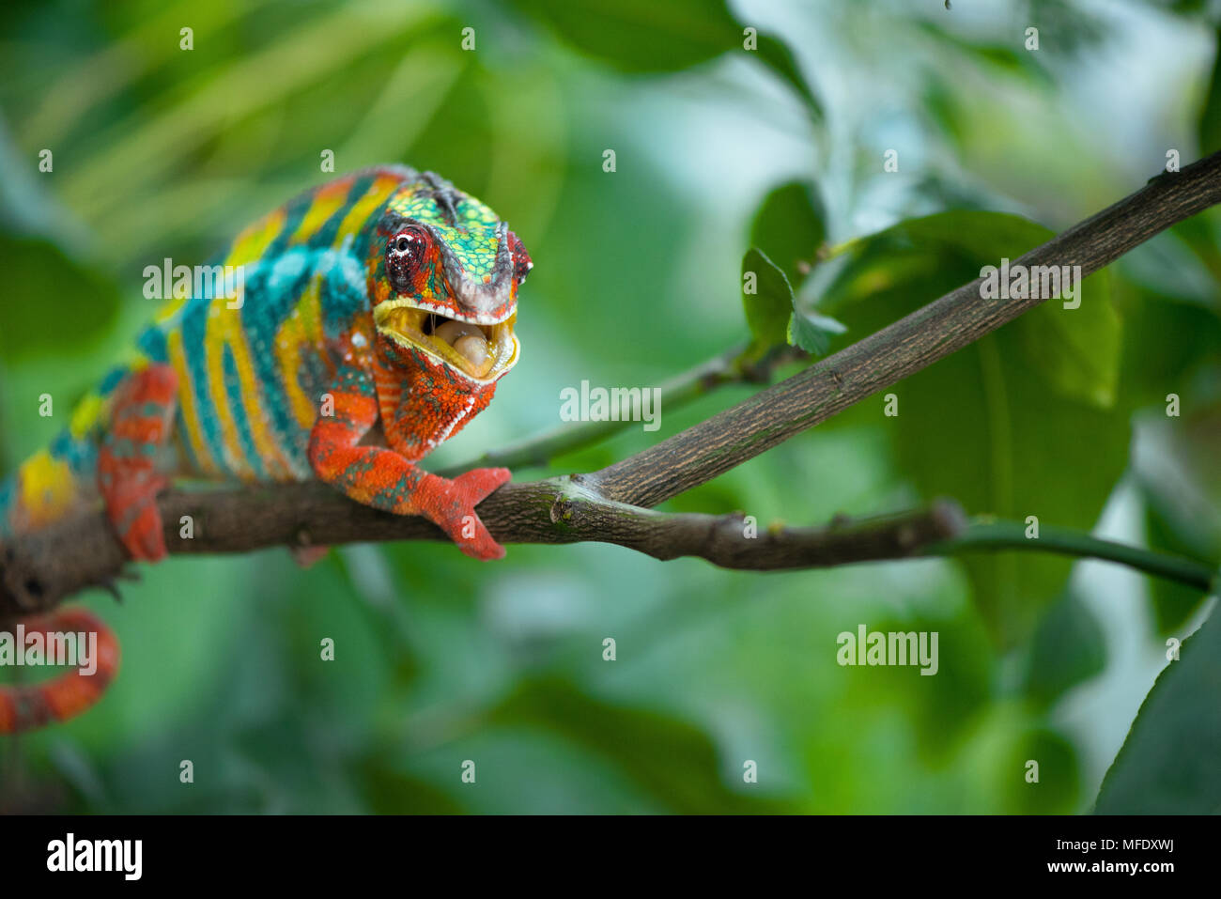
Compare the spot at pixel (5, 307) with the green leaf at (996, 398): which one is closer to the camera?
The green leaf at (996, 398) is nearer.
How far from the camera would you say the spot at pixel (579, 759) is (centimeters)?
The spot at pixel (579, 759) sits about 43.3 centimeters away.
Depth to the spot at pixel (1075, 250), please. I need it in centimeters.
Maybe 24.3 centimeters.
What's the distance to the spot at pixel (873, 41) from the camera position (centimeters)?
About 43.0 centimeters.
